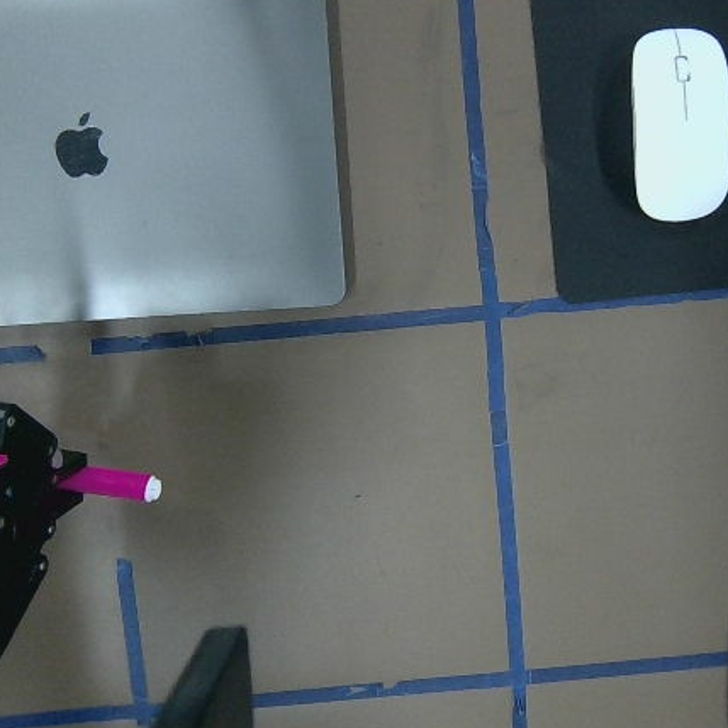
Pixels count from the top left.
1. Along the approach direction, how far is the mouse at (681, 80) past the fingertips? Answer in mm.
322 millimeters
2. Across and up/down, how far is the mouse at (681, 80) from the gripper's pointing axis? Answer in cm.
13.5 centimeters to the right and 18.4 centimeters up
